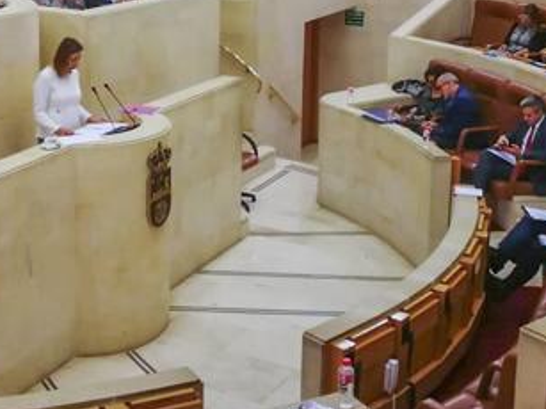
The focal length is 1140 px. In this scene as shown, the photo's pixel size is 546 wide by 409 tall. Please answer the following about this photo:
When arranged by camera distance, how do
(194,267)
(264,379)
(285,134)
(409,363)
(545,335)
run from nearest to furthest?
(545,335), (409,363), (264,379), (194,267), (285,134)

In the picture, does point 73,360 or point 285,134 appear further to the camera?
point 285,134

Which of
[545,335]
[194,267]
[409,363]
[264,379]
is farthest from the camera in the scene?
[194,267]

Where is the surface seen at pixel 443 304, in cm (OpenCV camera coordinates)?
(91, 53, 610)

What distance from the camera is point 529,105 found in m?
8.62

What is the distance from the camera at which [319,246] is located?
9521mm

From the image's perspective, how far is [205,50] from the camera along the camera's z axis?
11.2 metres

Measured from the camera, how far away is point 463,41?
12343mm

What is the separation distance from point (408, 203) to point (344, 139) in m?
1.28

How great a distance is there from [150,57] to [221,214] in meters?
1.77

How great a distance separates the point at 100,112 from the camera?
9.55 m

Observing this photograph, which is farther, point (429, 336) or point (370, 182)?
point (370, 182)

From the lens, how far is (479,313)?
6.90 m

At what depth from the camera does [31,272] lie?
678cm

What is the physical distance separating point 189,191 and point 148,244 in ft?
4.04

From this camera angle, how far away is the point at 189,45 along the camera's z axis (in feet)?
35.4

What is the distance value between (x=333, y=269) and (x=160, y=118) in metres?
2.04

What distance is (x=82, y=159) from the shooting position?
7040 millimetres

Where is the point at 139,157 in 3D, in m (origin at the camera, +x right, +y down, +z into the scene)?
(-0.86, -0.30, 7.29)

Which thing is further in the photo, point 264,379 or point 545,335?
point 264,379

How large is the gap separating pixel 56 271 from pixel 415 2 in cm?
918

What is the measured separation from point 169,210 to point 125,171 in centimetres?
73

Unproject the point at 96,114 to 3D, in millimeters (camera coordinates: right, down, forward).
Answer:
(-1486, -758, 9514)
